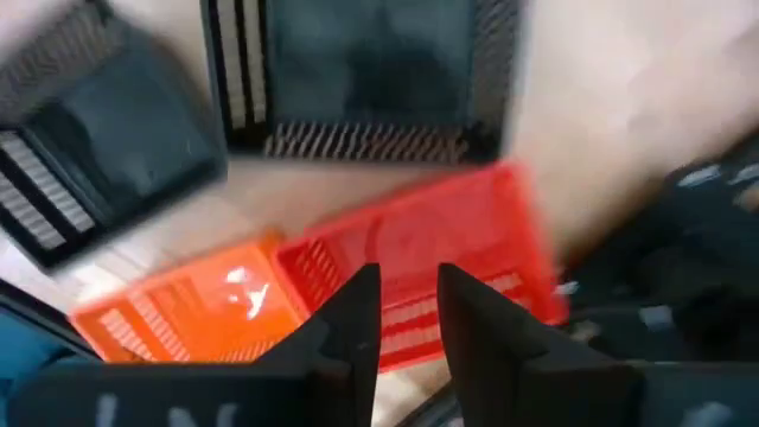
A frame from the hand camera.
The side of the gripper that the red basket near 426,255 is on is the right.
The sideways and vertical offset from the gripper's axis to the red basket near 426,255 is 2 cm right and 7 cm down.
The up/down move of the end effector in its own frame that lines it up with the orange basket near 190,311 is 13 cm down.
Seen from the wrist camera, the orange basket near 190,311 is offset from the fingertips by 17 cm left.
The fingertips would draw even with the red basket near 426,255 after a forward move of 16 cm.
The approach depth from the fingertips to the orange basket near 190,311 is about 17 cm.
